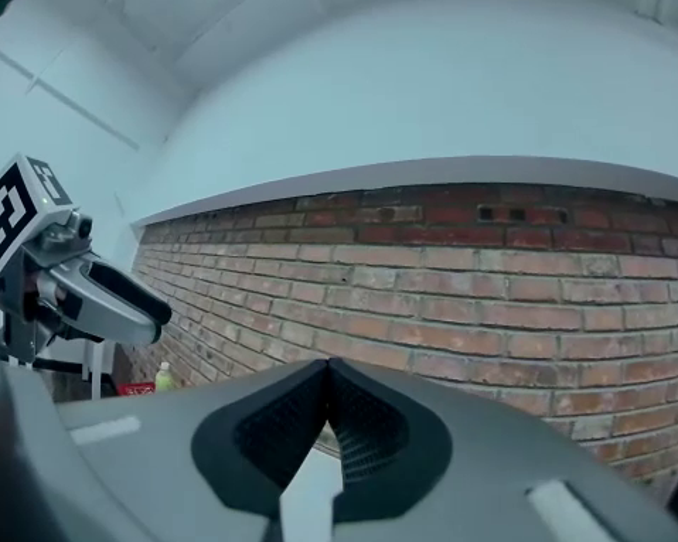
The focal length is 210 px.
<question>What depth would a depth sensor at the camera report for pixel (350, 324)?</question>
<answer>51.4 cm</answer>
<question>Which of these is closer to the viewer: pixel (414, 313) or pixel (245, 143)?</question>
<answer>pixel (414, 313)</answer>
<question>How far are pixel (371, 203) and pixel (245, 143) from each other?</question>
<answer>56.7 cm</answer>
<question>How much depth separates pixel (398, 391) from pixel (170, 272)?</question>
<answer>91.5 cm</answer>
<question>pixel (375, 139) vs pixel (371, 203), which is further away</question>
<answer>pixel (371, 203)</answer>
